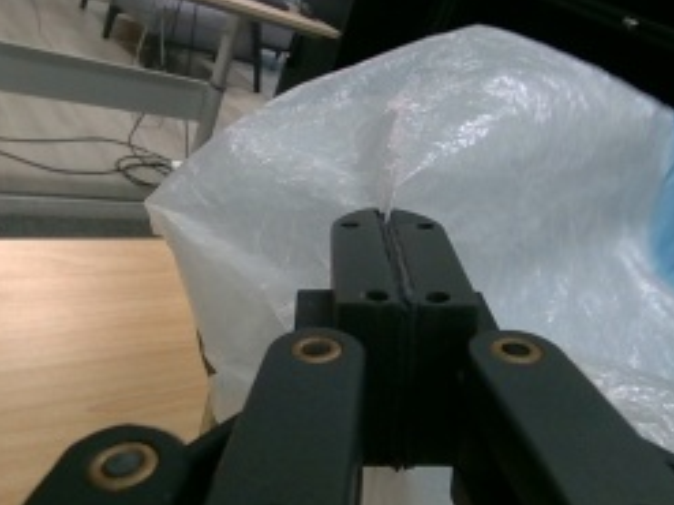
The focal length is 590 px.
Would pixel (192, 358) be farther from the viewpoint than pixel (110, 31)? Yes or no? no
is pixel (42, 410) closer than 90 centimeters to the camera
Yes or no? yes
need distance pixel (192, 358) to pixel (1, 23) Estimated: 325.3 centimeters.
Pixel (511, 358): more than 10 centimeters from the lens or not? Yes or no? no
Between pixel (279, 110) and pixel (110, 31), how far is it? 382.7 centimeters or so.
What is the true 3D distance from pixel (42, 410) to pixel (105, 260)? I get 19.5 centimeters.
